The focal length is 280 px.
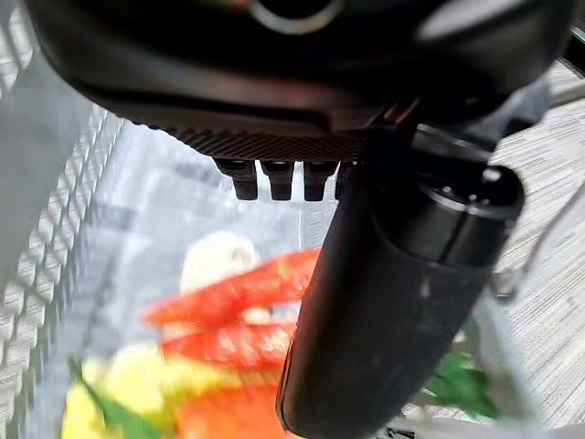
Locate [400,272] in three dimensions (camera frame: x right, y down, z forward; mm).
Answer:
(19, 9, 56)

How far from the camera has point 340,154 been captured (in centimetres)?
7.1

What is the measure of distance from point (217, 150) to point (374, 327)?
0.063 meters

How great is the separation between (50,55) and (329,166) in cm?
9.0

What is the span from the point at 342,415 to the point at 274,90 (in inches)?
3.58

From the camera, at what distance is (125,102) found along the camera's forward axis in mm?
55

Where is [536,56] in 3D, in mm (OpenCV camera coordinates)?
(34, -26, 41)

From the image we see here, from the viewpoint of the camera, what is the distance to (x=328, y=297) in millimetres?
71

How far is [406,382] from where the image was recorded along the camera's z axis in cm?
7.4

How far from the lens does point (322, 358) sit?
0.078m

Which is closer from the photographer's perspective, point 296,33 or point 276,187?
point 296,33

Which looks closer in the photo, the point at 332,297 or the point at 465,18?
the point at 465,18

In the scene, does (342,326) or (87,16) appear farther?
(342,326)

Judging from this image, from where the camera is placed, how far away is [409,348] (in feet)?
0.221

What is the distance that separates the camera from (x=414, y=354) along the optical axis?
6.8 centimetres

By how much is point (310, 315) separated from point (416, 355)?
0.029 m

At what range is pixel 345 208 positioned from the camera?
6.4 centimetres

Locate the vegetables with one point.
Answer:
(237,293)
